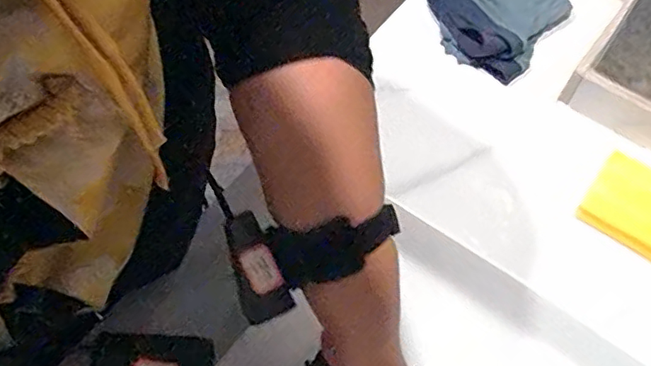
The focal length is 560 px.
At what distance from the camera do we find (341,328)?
367mm

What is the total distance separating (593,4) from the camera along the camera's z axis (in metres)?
0.620

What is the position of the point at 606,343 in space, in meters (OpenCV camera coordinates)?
(0.226, 0.129, 0.449)

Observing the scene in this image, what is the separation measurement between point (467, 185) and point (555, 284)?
0.112m

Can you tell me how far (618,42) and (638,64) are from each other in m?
0.026

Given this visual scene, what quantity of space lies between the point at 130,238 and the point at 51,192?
126 millimetres

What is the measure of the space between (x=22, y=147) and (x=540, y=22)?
0.503 meters

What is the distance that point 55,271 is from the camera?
31.3cm

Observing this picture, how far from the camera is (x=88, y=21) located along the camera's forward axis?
200mm

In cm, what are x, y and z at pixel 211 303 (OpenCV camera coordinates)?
(-9.6, 10.1, 47.8)

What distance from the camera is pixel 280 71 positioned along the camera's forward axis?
32.7 centimetres

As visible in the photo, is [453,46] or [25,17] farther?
[453,46]

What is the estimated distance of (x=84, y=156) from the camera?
0.778 ft

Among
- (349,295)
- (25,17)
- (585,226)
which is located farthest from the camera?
(585,226)

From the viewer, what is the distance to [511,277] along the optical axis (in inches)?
18.61

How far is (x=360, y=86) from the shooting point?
0.332 m

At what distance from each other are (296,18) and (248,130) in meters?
0.077

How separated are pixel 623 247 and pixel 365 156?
27.0 cm

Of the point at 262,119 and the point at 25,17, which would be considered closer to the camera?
the point at 25,17

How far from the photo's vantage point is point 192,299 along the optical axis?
477 mm

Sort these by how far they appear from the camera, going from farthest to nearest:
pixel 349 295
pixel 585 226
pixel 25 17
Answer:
pixel 585 226 > pixel 349 295 > pixel 25 17

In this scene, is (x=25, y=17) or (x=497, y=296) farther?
(x=497, y=296)

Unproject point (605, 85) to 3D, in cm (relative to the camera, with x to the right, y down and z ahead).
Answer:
(25.5, -8.9, 50.2)
